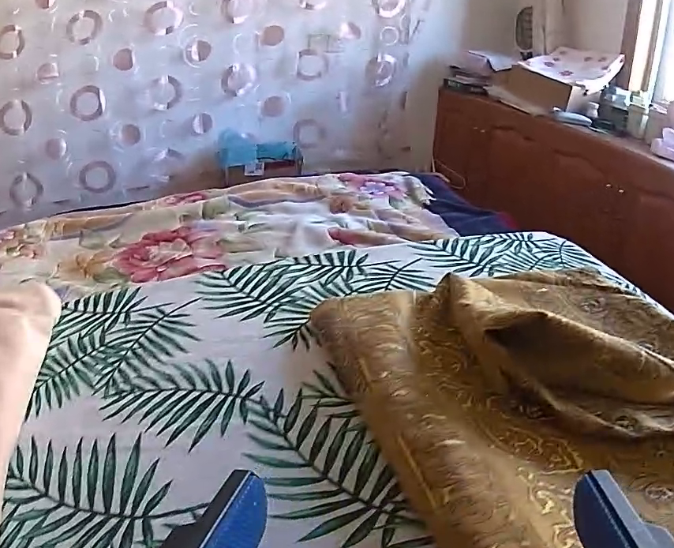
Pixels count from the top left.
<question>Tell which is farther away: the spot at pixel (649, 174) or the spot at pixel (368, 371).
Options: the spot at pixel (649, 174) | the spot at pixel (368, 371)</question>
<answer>the spot at pixel (649, 174)</answer>
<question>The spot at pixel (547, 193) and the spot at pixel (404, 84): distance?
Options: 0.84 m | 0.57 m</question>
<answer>0.84 m</answer>
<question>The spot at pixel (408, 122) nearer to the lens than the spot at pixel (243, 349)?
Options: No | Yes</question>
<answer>No</answer>
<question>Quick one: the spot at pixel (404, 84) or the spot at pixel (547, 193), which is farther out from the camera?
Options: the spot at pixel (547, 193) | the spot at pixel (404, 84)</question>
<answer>the spot at pixel (404, 84)</answer>
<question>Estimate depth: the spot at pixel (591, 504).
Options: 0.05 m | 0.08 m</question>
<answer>0.08 m</answer>
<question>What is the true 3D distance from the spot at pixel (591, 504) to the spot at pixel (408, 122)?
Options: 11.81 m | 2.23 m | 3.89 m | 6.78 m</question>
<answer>2.23 m</answer>
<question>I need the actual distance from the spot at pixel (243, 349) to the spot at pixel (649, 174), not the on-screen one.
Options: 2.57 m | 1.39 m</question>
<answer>1.39 m</answer>
